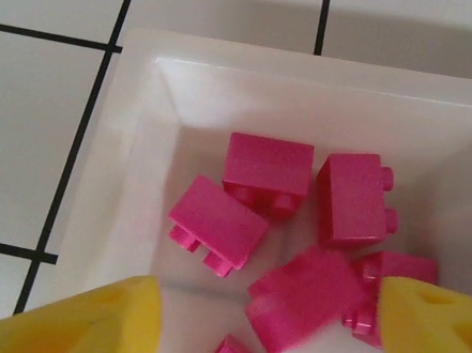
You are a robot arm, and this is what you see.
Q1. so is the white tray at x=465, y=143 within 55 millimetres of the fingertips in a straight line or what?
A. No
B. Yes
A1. A.

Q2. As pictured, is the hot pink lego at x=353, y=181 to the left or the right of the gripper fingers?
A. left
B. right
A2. B.

